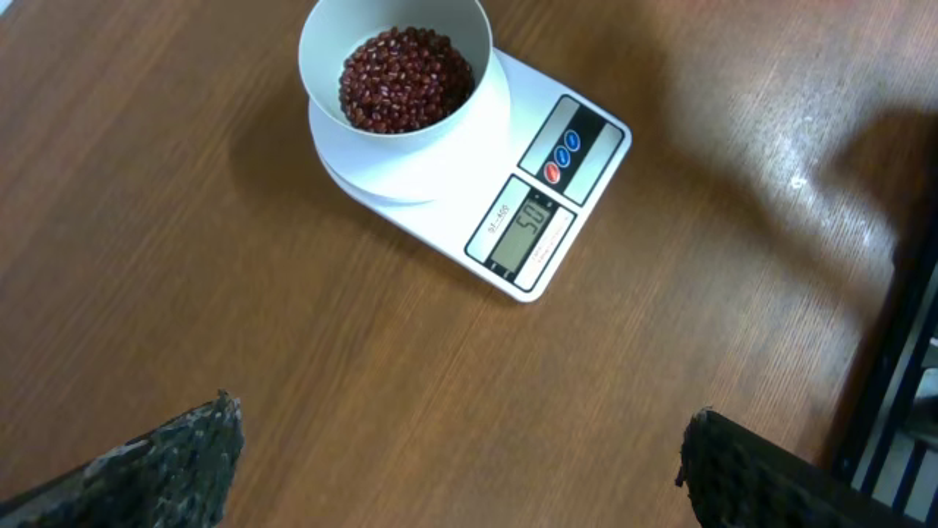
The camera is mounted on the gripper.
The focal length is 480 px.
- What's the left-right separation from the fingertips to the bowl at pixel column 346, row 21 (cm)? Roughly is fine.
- Left: 8 cm.
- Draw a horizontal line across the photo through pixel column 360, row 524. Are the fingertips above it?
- Yes.
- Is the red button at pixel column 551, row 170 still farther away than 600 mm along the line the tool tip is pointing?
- No.
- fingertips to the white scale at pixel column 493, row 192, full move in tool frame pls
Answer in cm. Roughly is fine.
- Right: 2 cm; down: 3 cm; forward: 25 cm.
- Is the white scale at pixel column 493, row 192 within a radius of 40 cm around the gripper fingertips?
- Yes.
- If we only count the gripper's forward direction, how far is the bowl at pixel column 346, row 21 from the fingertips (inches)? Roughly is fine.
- ~11 in.
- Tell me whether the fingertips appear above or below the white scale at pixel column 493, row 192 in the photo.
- Below.
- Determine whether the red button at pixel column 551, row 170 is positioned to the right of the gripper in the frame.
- Yes.
